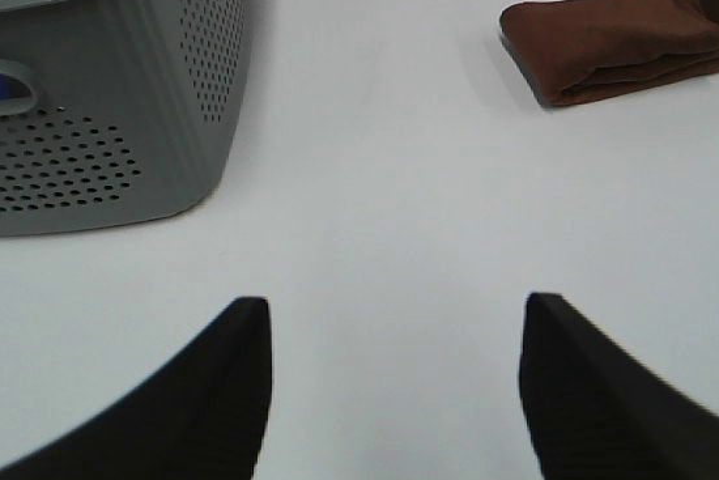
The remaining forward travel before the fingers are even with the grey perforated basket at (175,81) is 11 inches.
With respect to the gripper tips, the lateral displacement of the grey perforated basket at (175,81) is 5 inches to the left.
